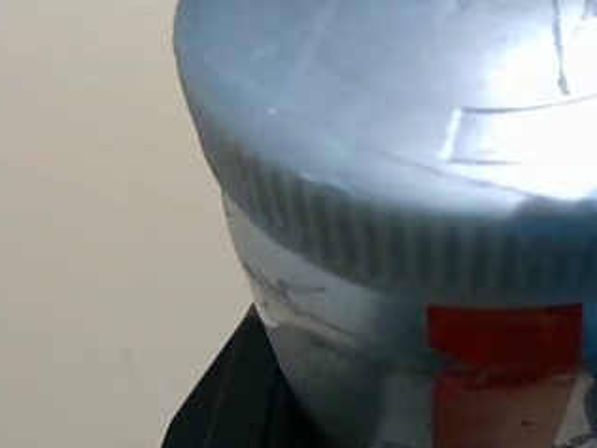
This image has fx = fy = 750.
Query: Tell me how far into the scene the point at (477, 82) sits, measured from the camera. A rough figure will do.
Result: 6 cm
Query: Depth estimate for the point at (363, 295), please. A rough figure will do.
Result: 6 cm
Query: Camera distance of the point at (299, 390)? A rough figure will do.
Result: 9 cm
Query: Depth-wise, which is further back, the point at (520, 396) or the point at (76, 414)?
Result: the point at (76, 414)
Query: Estimate how far from the lens the point at (322, 399) is. A rough figure will do.
Result: 8 cm
Query: is the point at (214, 4) closer than 4 cm to the camera
Reply YES or NO.
Result: NO
